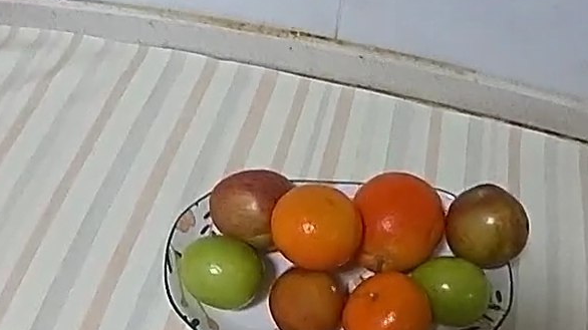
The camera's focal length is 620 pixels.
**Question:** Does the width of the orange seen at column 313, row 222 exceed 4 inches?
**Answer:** no

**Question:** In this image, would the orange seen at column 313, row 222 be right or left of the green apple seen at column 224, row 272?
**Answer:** right

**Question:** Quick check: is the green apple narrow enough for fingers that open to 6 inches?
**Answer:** yes

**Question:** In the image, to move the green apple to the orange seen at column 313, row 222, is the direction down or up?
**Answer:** up

